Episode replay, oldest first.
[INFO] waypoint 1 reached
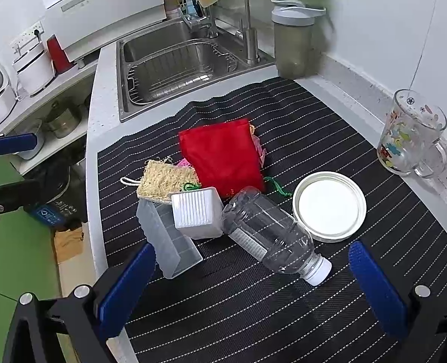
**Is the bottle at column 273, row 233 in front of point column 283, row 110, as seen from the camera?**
yes

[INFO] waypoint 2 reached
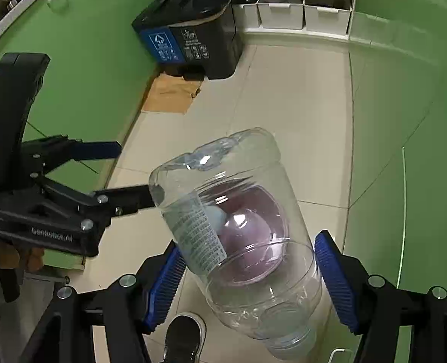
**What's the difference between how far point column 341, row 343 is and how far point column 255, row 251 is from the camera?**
24.8 centimeters

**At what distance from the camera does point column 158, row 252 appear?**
76.0 centimeters

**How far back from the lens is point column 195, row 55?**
87.7 centimeters

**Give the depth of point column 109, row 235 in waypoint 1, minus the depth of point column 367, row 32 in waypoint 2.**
-17.2 centimeters

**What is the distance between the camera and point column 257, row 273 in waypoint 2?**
8.4 centimeters

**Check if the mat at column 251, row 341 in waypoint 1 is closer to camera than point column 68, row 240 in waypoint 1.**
yes

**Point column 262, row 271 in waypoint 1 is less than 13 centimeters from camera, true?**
no

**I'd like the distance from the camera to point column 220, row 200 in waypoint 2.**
8.8 centimeters

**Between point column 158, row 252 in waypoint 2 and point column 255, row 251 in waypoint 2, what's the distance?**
74.9 centimeters

